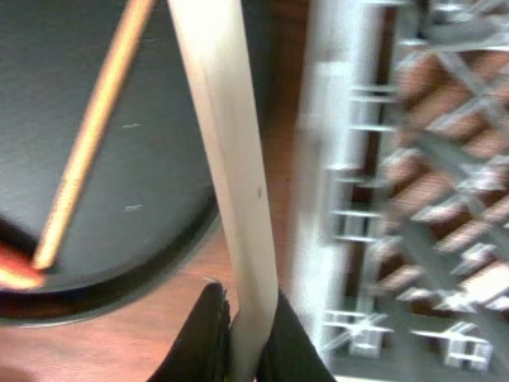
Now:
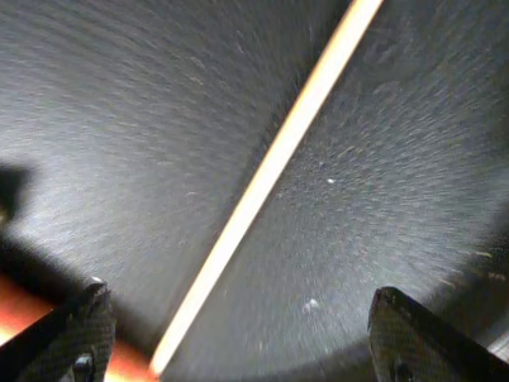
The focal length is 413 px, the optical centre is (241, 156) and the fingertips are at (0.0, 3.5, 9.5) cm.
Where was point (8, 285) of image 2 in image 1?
out of view
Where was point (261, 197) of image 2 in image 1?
[93, 137]
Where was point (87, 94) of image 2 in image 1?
out of view
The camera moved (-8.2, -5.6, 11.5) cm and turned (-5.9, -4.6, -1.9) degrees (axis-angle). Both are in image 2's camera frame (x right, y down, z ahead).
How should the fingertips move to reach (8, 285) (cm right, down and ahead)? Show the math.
Match in image 1: out of view, so can't triangulate
Depth by eye: about 18.7 cm
Right of the camera: about -10.7 cm
Down from the camera: about 5.9 cm
Offset = (right, down, depth) - fingertips = (-10.7, 5.9, 18.7) - (0.0, 3.5, 9.5) = (-10.7, 2.4, 9.2) cm
Would the fingertips close on that exact spot? no
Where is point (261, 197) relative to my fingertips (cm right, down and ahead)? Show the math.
Match in image 1: (93, 137)
Lens distortion: small
With the camera's turn undone = (93, 137) rotated by (5.9, 4.6, 1.9) degrees = (130, 91)
Shift in x = 130 - 261 = -131 px
Pixels from centre = 130 - 241 = -111 px
Depth = (focal length * move right - pixels from centre * move ahead) / shift = (413 * (-8.2) - (-111) * 11.5) / (-131) = (-3386.6 - (-1276.5)) / (-131) = -2110.1 / (-131) = 16.1 cm
Right of the camera = (x - centre x) * depth / focal length = (261 - 241) * 16.1 / 413 = 0.8 cm
Down from the camera = (y - centre y) * depth / focal length = (197 - 156) * 16.1 / 413 = 1.6 cm
Offset = (right, down, depth) - fingertips = (0.8, 1.6, 16.1) - (0.0, 3.5, 9.5) = (0.8, -1.9, 6.6) cm
Would the fingertips close on that exact spot? no
